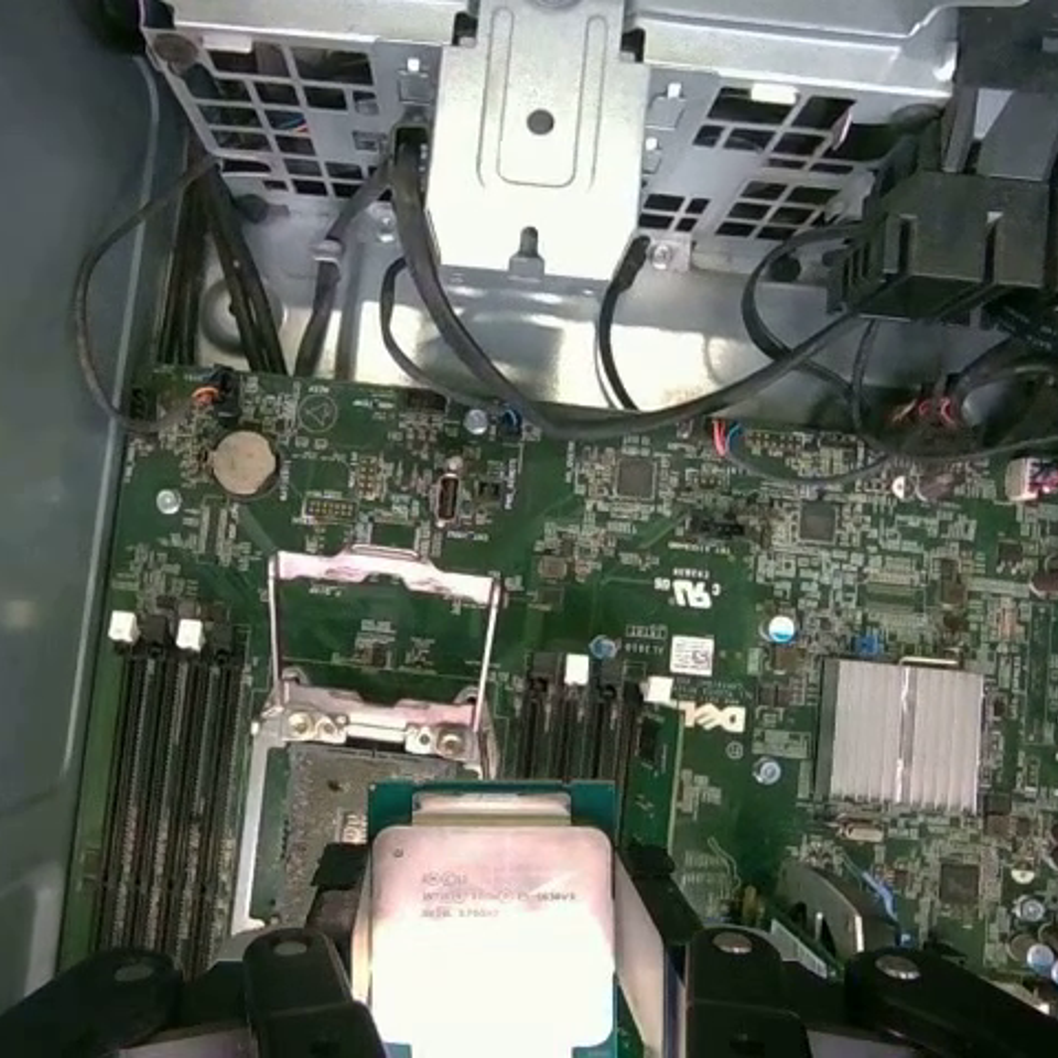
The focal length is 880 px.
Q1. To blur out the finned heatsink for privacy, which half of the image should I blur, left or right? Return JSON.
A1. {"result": "right"}

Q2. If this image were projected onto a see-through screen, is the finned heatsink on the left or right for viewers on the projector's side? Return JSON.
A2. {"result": "right"}

